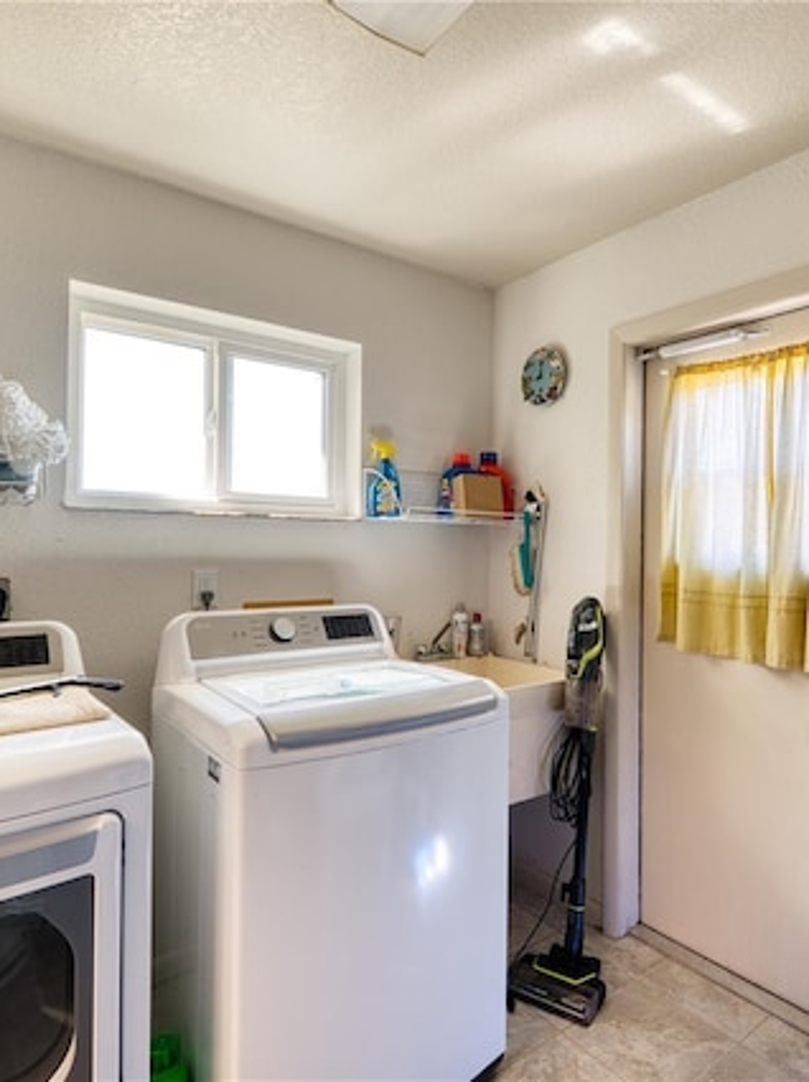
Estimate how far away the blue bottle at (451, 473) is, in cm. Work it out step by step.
Edge pixels: (469, 453), (437, 507)
Actual size ≈ 24.5 cm
Size in the image = √((469 − 437)² + (507 − 453)²) = 63 px
Focal length ≈ 660 px
Distance = focal length × actual size ÷ size in the image = 660 × 24.5 ÷ 63 = 256.7 cm
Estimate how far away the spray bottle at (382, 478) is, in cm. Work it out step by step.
Edge pixels: (384, 439), (384, 518)
Actual size ≈ 27.8 cm
Size in the image = 518 − 439 = 79 px
Distance = focal length × actual size ÷ size in the image = 660 × 27.8 ÷ 79 = 232.3 cm
